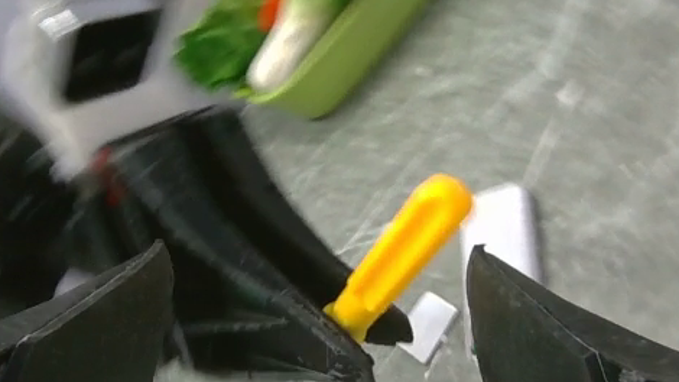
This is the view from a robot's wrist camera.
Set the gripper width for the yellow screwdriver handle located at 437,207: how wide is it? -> About 16 millimeters across.
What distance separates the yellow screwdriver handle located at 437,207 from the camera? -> Roughly 167 millimeters.
